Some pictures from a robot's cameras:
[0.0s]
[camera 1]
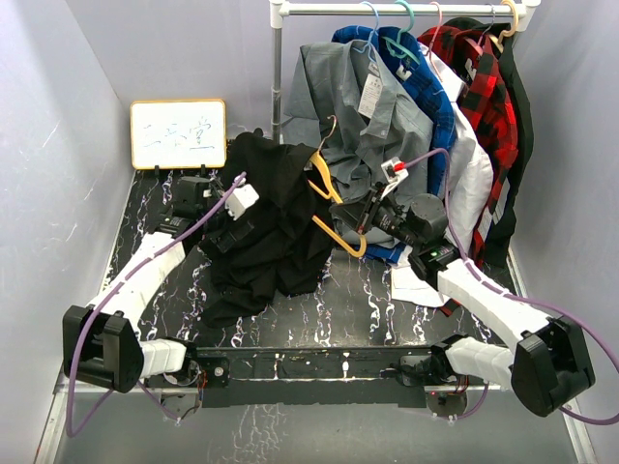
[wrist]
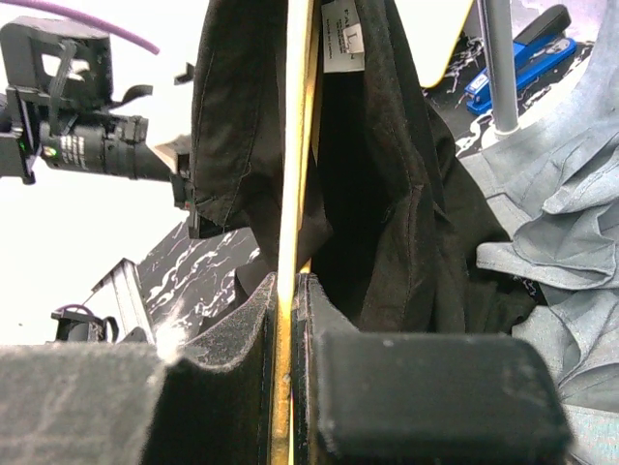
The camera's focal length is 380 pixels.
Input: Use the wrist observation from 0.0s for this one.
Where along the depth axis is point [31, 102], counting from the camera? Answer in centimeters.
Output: 29.3
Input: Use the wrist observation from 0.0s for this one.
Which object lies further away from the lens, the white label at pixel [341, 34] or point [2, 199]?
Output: point [2, 199]
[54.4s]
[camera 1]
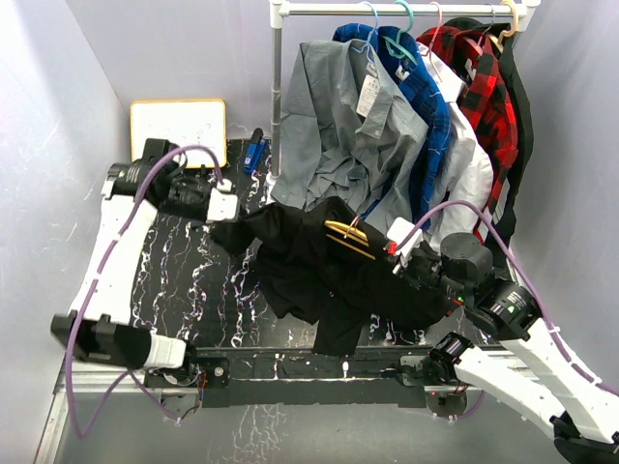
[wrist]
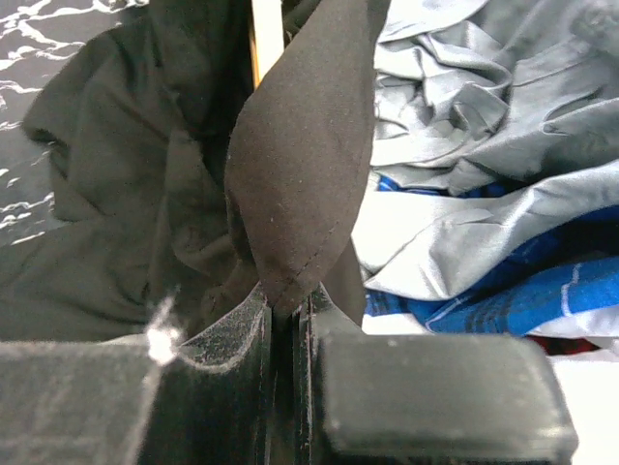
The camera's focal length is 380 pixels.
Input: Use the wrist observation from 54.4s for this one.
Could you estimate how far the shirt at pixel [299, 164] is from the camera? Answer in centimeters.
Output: 10.6
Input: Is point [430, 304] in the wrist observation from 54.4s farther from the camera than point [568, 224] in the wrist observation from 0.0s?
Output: Yep.
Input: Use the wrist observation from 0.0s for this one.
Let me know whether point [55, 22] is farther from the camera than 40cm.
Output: Nope.
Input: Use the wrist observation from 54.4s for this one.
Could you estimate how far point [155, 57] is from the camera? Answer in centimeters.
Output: 38.0
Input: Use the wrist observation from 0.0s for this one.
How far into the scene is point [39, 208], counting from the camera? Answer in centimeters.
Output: 65.9
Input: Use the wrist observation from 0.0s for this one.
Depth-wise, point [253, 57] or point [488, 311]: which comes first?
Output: point [253, 57]
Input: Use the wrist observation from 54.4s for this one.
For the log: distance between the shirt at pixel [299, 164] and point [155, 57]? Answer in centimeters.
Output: 35.2
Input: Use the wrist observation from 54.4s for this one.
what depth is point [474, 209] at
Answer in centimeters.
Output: 37.0
